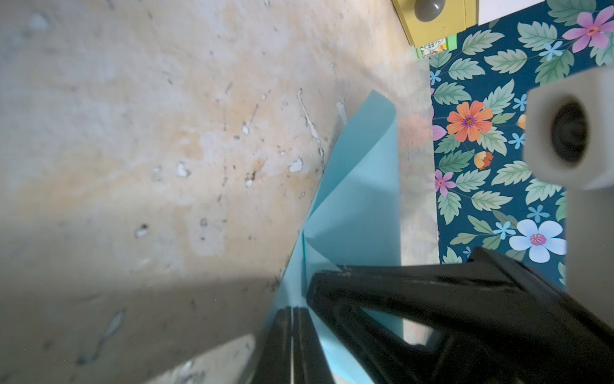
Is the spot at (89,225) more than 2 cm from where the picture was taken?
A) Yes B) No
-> A
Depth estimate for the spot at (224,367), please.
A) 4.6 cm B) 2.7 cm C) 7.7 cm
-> C
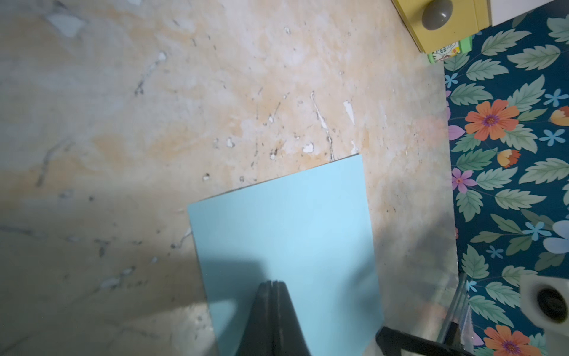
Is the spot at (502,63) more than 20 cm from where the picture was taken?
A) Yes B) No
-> A
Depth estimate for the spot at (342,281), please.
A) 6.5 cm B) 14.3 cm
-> B
